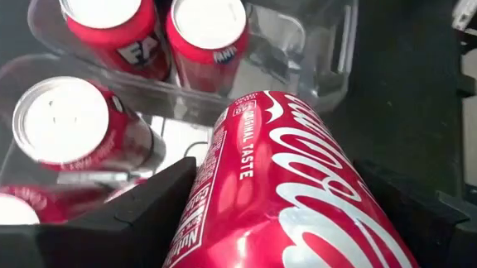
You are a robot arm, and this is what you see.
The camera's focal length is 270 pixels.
The gap from the gripper tips to the red cylindrical soda can at (295, 195) is around five centimetres.
